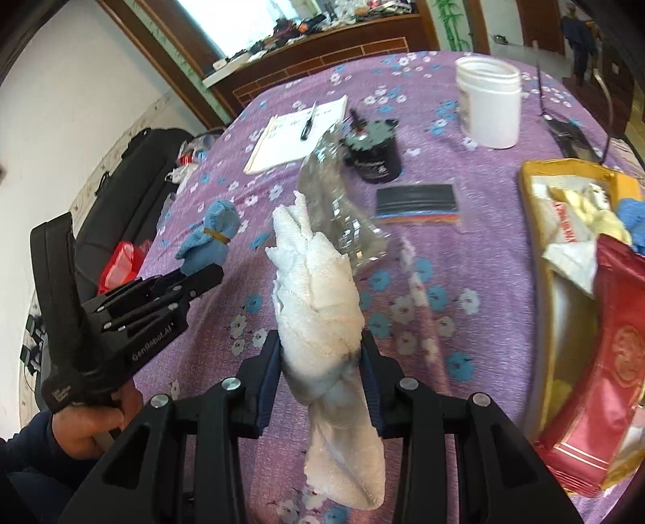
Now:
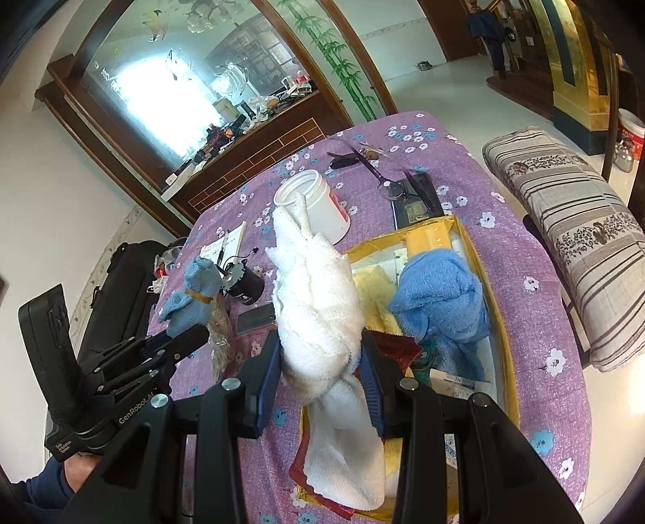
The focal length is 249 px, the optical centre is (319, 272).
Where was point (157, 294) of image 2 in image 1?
[177, 184]
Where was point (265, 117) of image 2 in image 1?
[352, 21]
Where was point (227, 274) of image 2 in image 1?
[358, 131]
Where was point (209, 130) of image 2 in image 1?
[278, 20]
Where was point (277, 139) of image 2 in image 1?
[358, 46]
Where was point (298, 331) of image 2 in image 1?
moved
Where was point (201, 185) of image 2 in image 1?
[254, 74]
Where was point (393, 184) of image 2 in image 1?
[554, 121]
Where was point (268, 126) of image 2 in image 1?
[353, 29]
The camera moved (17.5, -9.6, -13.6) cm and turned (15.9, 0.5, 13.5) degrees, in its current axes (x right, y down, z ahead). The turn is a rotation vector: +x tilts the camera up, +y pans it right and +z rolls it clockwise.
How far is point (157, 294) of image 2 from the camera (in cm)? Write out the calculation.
Same point in image 1: (177, 184)
Lens distortion: too large to triangulate
Depth: about 127.5 cm
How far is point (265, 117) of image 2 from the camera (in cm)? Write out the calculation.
Same point in image 1: (352, 21)
Lens distortion: too large to triangulate
Depth: about 107.7 cm
